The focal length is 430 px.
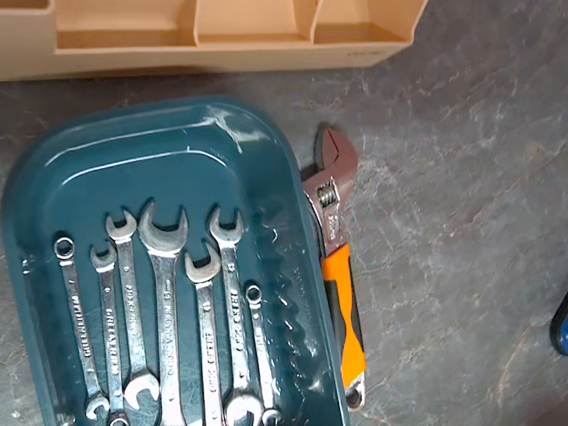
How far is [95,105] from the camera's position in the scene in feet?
0.903

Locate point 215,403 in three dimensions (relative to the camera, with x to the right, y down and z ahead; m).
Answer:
(-0.050, 0.126, 0.298)

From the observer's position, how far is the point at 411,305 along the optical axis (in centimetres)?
38.8

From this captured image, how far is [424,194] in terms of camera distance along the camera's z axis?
40.1 centimetres

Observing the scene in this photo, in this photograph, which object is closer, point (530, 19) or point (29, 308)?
point (29, 308)

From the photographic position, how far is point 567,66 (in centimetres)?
49.6

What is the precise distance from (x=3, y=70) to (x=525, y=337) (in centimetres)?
48.3

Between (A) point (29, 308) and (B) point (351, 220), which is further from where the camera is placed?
(B) point (351, 220)

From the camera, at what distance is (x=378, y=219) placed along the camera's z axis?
14.83 inches

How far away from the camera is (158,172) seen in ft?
0.950

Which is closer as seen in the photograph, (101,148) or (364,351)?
(101,148)

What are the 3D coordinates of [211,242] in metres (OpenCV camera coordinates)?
(-0.053, 0.020, 0.304)

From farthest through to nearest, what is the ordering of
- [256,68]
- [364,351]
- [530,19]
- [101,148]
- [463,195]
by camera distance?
[530,19] → [463,195] → [364,351] → [256,68] → [101,148]

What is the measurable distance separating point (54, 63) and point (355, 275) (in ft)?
0.858

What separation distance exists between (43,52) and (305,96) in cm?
19.5

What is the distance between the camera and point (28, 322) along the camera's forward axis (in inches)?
7.54

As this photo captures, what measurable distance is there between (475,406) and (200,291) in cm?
28.1

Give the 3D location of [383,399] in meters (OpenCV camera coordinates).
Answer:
(0.079, 0.145, 0.370)

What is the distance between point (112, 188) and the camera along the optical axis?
27.5cm

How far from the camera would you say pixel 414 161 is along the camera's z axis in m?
0.398

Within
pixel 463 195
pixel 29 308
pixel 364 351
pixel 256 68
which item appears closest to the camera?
pixel 29 308

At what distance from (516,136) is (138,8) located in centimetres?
36.9

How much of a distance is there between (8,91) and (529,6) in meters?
0.479
